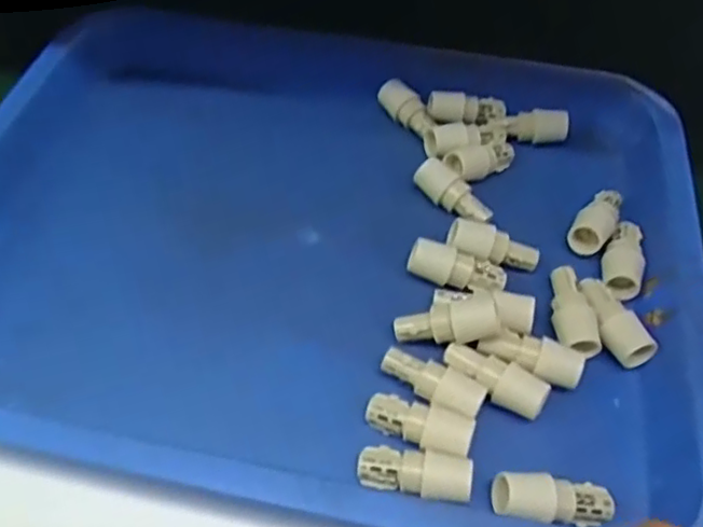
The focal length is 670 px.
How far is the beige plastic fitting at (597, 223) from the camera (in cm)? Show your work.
Endpoints: (620, 194), (572, 251)
Actual span ~ 4.6 cm
Span in pixels = sqrt((620 - 572)**2 + (251 - 194)**2) = 75 px
Depth = focal length * actual span / span in pixels = 670 * 4.6 / 75 = 41.1 cm
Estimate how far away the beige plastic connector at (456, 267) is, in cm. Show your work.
Endpoints: (410, 251), (502, 290)
Actual span ~ 5.7 cm
Span in pixels = sqrt((502 - 410)**2 + (290 - 251)**2) = 100 px
Depth = focal length * actual span / span in pixels = 670 * 5.7 / 100 = 38.2 cm
